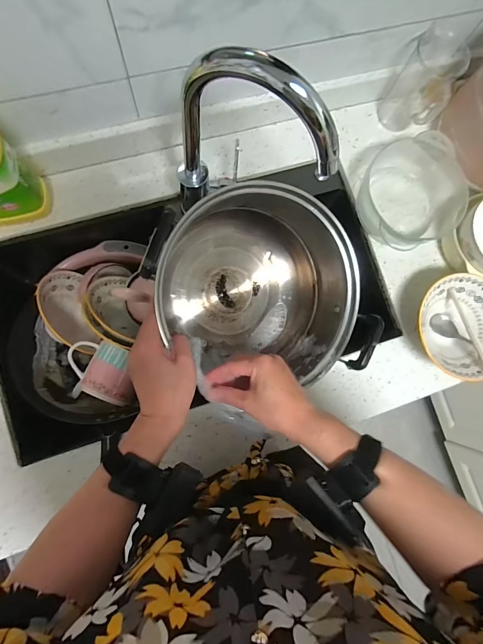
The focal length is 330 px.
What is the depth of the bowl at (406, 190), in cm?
60.1
